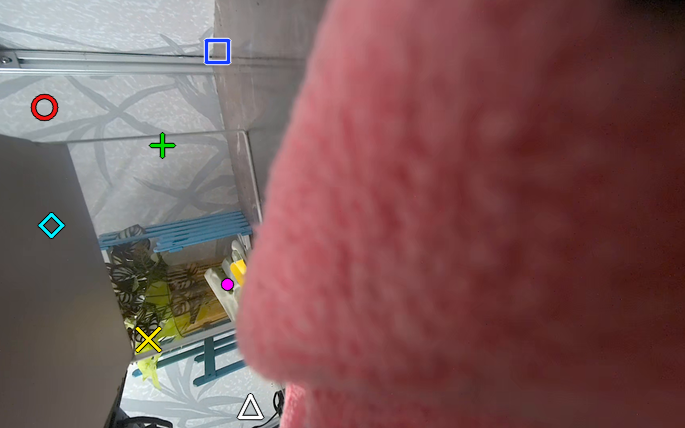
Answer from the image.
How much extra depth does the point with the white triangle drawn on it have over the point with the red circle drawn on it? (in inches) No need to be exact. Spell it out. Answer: eleven inches
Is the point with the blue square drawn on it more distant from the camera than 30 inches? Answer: no
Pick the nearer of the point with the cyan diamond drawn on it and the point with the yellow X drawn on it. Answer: the point with the cyan diamond drawn on it
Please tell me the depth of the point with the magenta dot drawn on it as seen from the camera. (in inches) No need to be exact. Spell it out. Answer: twenty-four inches
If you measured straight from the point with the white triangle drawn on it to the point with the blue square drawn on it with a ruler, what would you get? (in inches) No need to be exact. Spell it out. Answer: thirty-seven inches
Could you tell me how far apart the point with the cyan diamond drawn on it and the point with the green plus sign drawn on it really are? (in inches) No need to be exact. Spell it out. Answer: twenty-two inches
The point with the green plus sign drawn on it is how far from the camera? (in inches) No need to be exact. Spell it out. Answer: twenty-seven inches
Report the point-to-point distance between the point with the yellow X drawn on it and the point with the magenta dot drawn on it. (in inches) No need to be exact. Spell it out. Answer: seven inches
